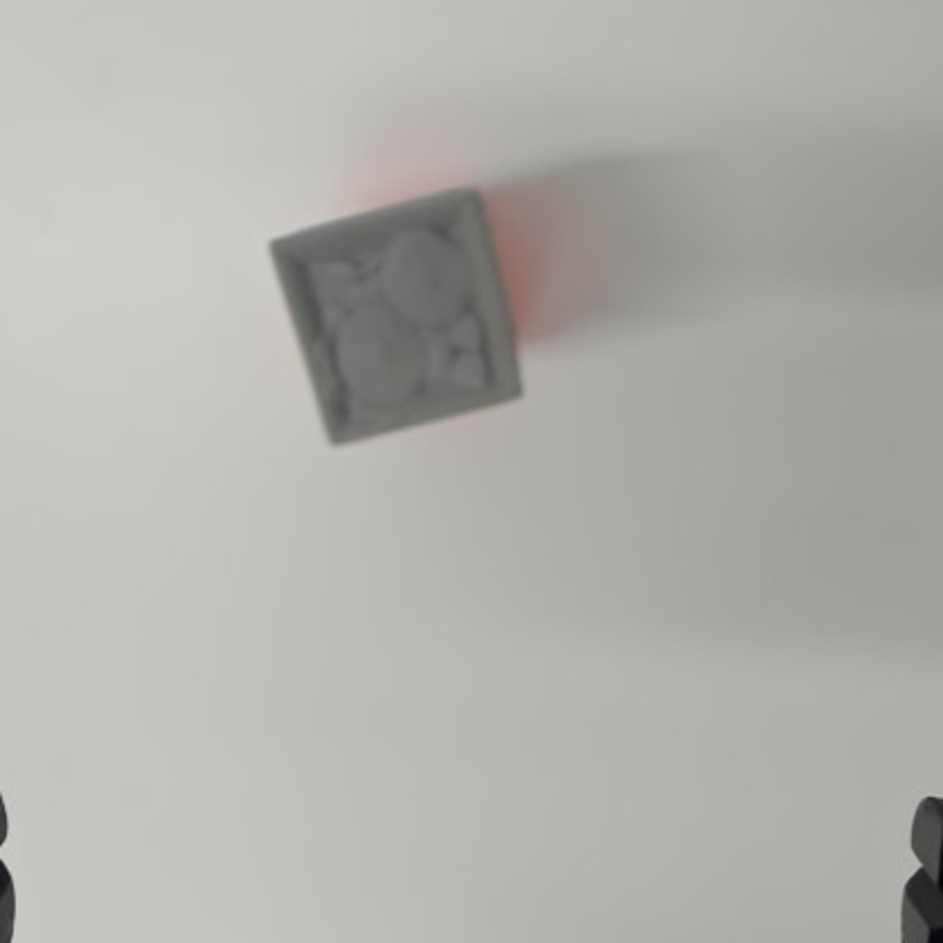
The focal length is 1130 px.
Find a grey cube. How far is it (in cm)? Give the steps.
Location: (391, 288)
Edges: (373, 213), (428, 421)
Size in the image = √((428 - 373)² + (421 - 213)²) = 215 px
Real size ≈ 5.5 cm
Distance from the camera = focal length × real size / size in the image = 1130 × 5.5 / 215 = 28.9 cm
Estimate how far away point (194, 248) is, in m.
0.392
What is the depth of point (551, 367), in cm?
40.2
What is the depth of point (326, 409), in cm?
30.2
